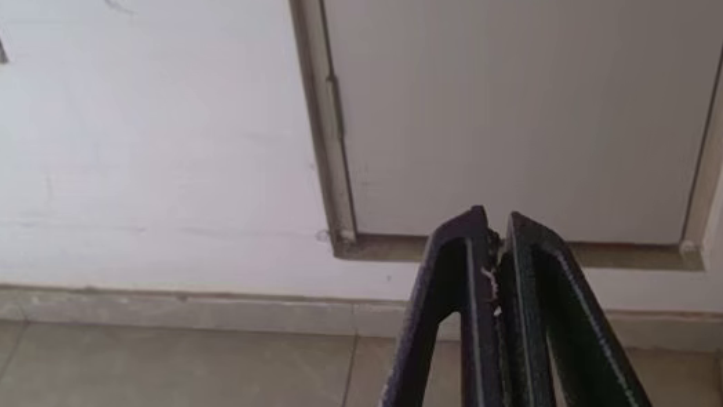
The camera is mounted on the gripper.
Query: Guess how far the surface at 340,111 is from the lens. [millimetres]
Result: Around 1266 mm
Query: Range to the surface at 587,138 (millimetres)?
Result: Around 1239 mm
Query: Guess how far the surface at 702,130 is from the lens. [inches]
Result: Around 47.2 in
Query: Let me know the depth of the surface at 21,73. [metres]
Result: Around 1.261 m
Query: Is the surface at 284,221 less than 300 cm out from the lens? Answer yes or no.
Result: Yes
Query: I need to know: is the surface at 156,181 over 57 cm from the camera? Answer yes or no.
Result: Yes
